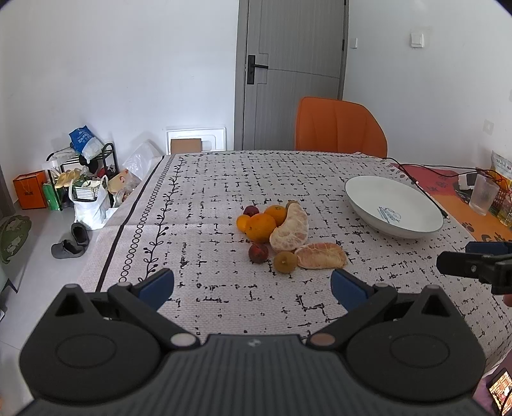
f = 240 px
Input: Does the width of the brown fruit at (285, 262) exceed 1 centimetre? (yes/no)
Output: Yes
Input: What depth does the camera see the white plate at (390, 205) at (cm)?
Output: 42.5
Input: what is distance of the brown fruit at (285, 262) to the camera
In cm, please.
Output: 27.4
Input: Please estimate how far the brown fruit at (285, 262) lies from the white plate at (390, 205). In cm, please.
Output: 29.1
